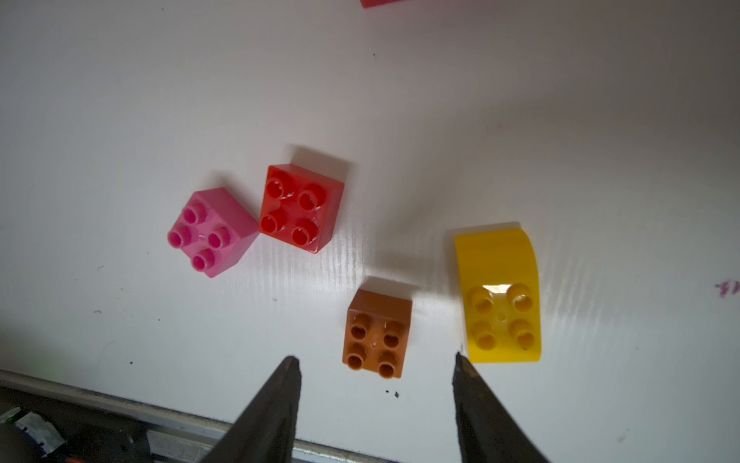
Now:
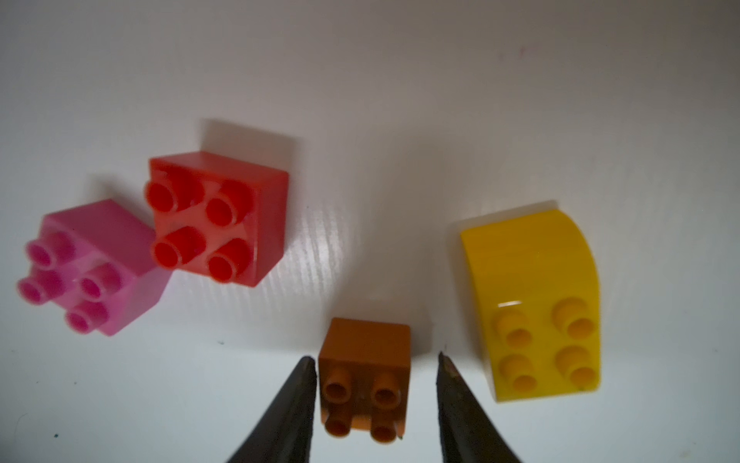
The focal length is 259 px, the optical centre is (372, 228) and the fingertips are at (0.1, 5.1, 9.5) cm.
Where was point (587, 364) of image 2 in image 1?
[529, 331]
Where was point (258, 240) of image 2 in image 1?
[322, 224]
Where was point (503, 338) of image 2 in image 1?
[473, 306]
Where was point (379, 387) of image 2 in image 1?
[387, 333]
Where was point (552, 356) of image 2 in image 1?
[507, 325]
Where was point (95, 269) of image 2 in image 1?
[218, 229]
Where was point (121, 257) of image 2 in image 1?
[232, 224]
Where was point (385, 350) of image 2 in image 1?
[394, 311]
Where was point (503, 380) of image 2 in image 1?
[473, 338]
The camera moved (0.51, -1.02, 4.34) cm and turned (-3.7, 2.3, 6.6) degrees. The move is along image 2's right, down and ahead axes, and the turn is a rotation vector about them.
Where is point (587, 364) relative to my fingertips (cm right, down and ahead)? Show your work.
Same point in image 1: (529, 331)
Lens distortion: small
Without the rotation = (529, 331) rotated by (3.7, -2.3, -6.6) degrees = (521, 293)
Disparity in y = 293 - 364 = -71 px
Pixels from centre = 293 - 228 = 65 px
Depth = (focal length * move down - pixels from centre * move ahead) / disparity = (259 * (-1.02) - 65 * 4.34) / (-71) = (-264.18 - 282.1) / (-71) = -546.28 / (-71) = 7.7 cm
Right of the camera: about 6.4 cm
Down from the camera: about 3.8 cm
Offset = (right, down, depth) - fingertips = (6.4, 3.8, 7.7) - (0.1, 5.1, 9.5) = (6.3, -1.3, -1.8) cm
Would the fingertips close on that exact spot? no
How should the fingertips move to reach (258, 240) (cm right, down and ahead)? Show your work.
Same point in image 1: (322, 224)
Lens distortion: small
Without the rotation = (322, 224) rotated by (3.7, -2.3, -6.6) degrees = (310, 214)
Disparity in x = 310 - 258 = 52 px
Pixels from centre = 310 - 372 = -62 px
Depth = (focal length * move right - pixels from centre * move ahead) / disparity = (259 * 0.51 - (-62) * 4.34) / 52 = (132.09 - (-269.08)) / 52 = 401.17 / 52 = 7.7 cm
Right of the camera = (x - centre x) * depth / focal length = (258 - 372) * 7.7 / 259 = -3.4 cm
Down from the camera = (y - centre y) * depth / focal length = (240 - 228) * 7.7 / 259 = 0.4 cm
Offset = (right, down, depth) - fingertips = (-3.4, 0.4, 7.7) - (0.1, 5.1, 9.5) = (-3.5, -4.7, -1.8) cm
Would the fingertips close on that exact spot? no
